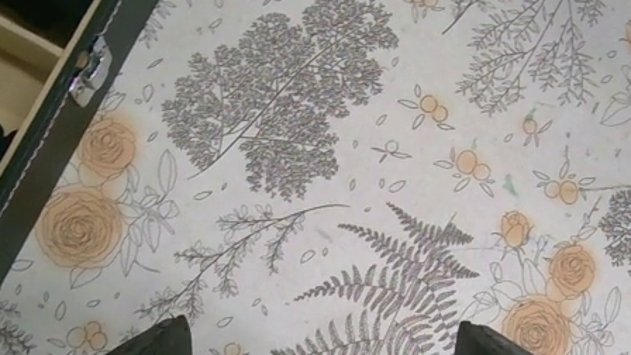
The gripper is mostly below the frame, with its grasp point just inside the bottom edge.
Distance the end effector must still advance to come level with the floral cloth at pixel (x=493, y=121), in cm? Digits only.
18.7

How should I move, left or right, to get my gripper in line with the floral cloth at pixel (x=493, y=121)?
right

